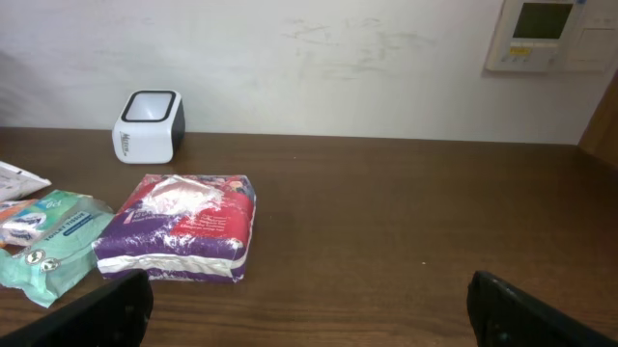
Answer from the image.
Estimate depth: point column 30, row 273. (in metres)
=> 0.262 m
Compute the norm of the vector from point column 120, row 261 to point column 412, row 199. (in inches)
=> 14.3 in
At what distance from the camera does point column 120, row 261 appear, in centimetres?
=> 28.2 cm
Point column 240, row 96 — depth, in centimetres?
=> 59.7 cm
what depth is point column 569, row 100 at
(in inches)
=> 23.7 in
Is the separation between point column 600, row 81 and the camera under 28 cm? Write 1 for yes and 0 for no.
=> 0
